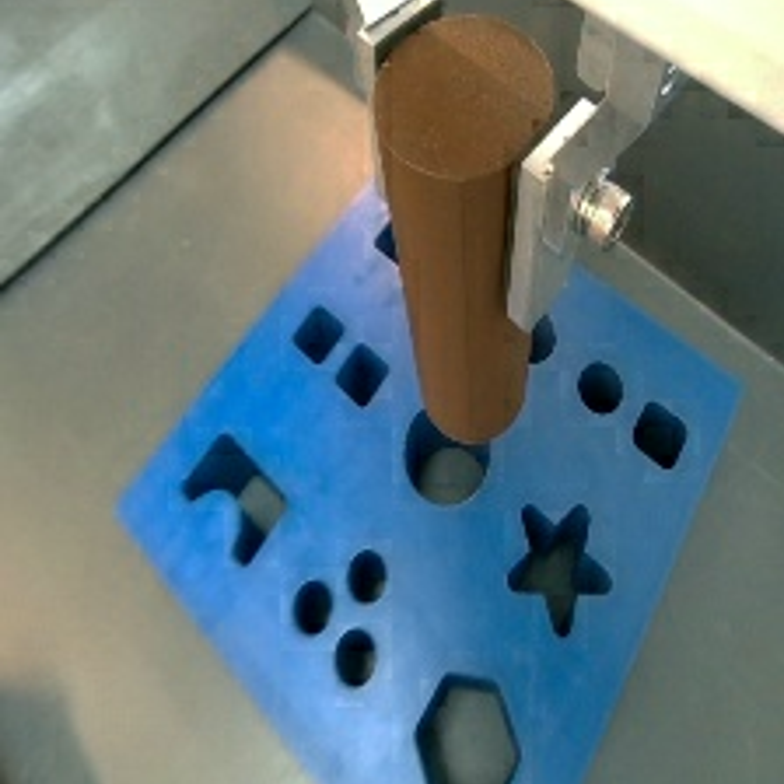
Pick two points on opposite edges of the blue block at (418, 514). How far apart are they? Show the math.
Actual span ~ 24.3 cm
Edge pixels: (183, 417), (652, 611)
Span in pixels = sqrt((652 - 183)**2 + (611 - 417)**2) = 508 px
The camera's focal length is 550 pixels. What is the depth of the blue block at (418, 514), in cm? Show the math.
Depth = focal length * actual span / span in pixels = 550 * 24.3 / 508 = 26.3 cm
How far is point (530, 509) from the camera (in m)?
0.26
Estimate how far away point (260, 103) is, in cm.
45.5
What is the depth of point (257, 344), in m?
0.31
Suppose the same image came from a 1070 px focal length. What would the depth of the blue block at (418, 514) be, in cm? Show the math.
Depth = focal length * actual span / span in pixels = 1070 * 24.3 / 508 = 51.2 cm
